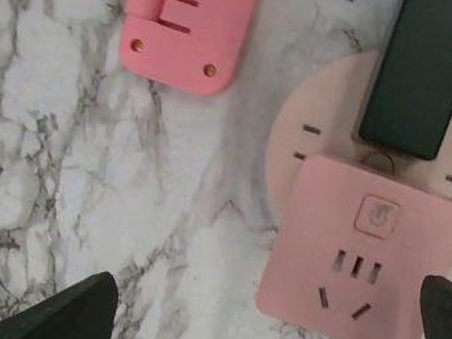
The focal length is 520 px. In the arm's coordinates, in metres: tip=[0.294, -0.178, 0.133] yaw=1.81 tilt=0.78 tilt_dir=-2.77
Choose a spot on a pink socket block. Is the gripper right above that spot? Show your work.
Pink socket block: at (365, 256)
Going straight down, the gripper lands at: (282, 268)
Offset right in the image ≈ 0.028 m
Offset up in the image ≈ 0.005 m
Image right, in the arm's axes = (cos(yaw), sin(yaw)) = (cos(1.81), sin(1.81)) = (-0.237, 0.972)
Image up, in the arm's axes = (-sin(yaw), cos(yaw)) = (-0.972, -0.237)
Move = offset right × image right + offset up × image up = 0.028 × (-0.237, 0.972) + 0.005 × (-0.972, -0.237) = (-0.011, 0.026) m
Target = tip + move = (0.294, -0.178) + (-0.011, 0.026) = (0.283, -0.152) m
Distance to move = √((-0.011)² + 0.026²) = 0.028 m
Lined up (within 0.02 m)? 0.028 ≥ 0.02, so no
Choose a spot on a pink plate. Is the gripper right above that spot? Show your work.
Pink plate: at (191, 13)
Going straight down, the gripper lands at: (282, 268)
Offset right in the image ≈ -0.051 m
Offset up in the image ≈ 0.106 m
Image right, in the arm's axes = (cos(yaw), sin(yaw)) = (cos(1.81), sin(1.81)) = (-0.237, 0.972)
Image up, in the arm's axes = (-sin(yaw), cos(yaw)) = (-0.972, -0.237)
Move = offset right × image right + offset up × image up = -0.051 × (-0.237, 0.972) + 0.106 × (-0.972, -0.237) = (-0.091, -0.075) m
Target = tip + move = (0.294, -0.178) + (-0.091, -0.075) = (0.203, -0.253) m
Distance to move = √((-0.091)² + (-0.075)²) = 0.118 m
Lined up (within 0.02 m)? 0.118 ≥ 0.02, so no
